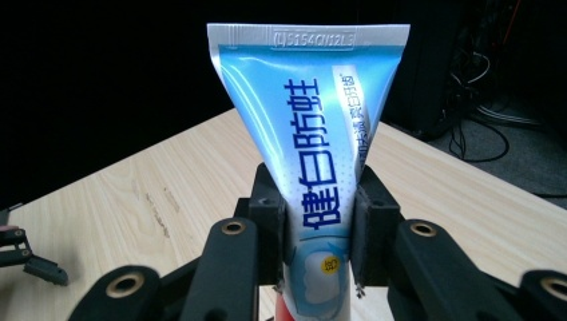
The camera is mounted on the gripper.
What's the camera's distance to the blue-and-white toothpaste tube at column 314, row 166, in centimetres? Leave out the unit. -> 8.4
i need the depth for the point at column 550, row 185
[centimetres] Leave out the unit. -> 110.8
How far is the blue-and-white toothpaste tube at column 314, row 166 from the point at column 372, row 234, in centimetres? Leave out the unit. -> 2.4
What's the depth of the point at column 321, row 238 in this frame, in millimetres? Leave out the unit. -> 83
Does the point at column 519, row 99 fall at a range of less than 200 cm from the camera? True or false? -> true
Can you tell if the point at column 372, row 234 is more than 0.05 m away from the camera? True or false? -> true
